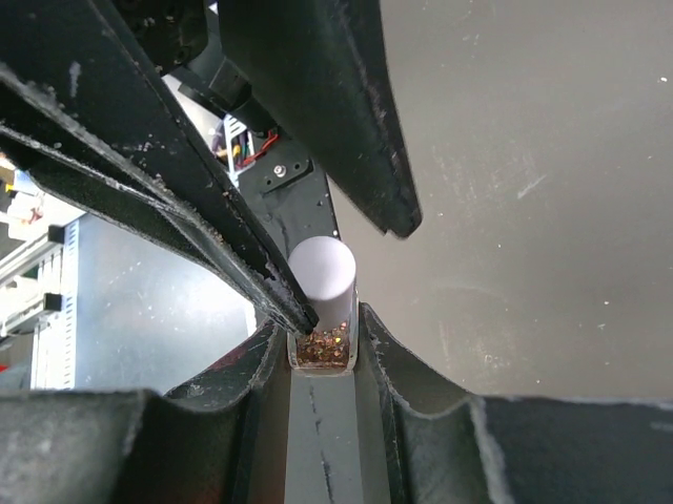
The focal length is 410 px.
Depth estimate for the white cap at pixel (323,275), please.
Answer:
9 cm
Nearer to camera: the point at (88,360), or the point at (513,290)?
Answer:
The point at (513,290)
How far from the point at (88,360) is the white cap at pixel (323,275)?
Answer:
62 cm
Estimate the camera's range to the point at (607,100).
Answer:
31 cm
Tell me how far into the scene the point at (576,135) sits, measured from the camera.
Answer:
32 cm
I need the actual distance from the point at (186,82) to the point at (607,100), not the on-screen one.
Answer:
35 cm
